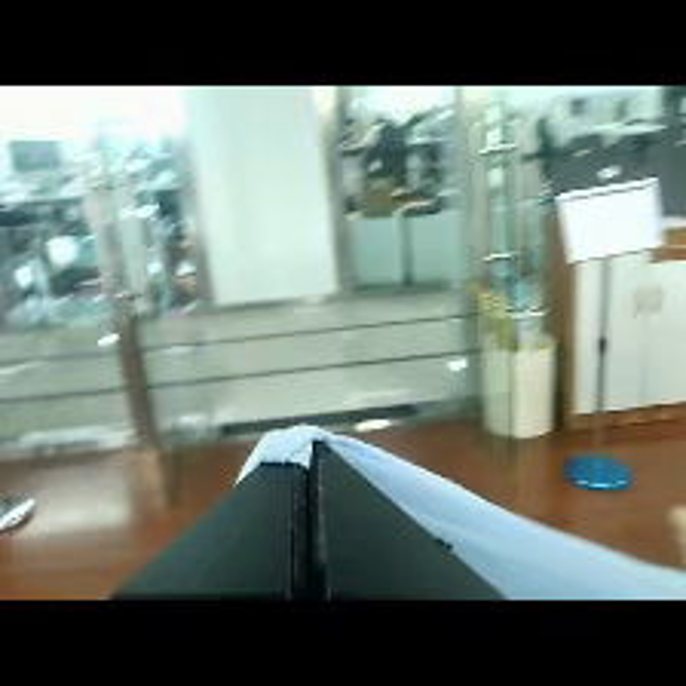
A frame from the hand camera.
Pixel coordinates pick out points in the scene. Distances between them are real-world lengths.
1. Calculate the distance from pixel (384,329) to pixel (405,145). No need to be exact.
about 0.4 metres
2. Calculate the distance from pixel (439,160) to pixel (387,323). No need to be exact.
about 0.4 metres
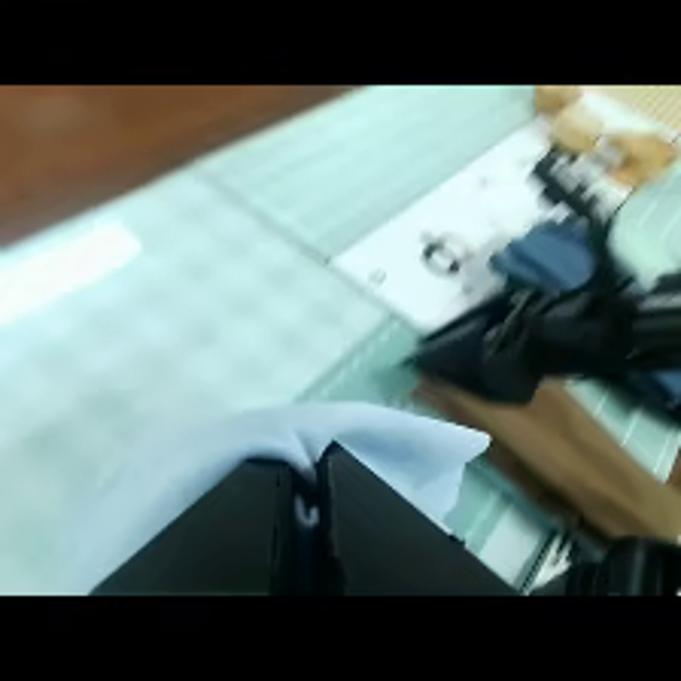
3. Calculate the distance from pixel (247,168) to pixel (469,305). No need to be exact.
about 0.4 metres
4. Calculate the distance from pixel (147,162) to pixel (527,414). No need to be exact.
about 0.6 metres
